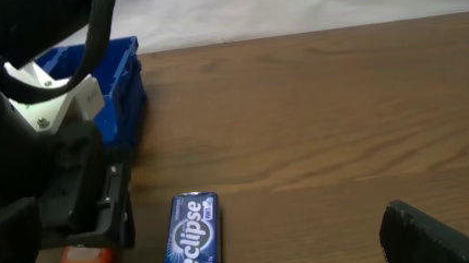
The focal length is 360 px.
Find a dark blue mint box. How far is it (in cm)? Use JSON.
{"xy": [192, 252], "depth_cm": 25.6}
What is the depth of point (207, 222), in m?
0.28
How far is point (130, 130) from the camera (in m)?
0.39
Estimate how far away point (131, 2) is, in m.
0.58
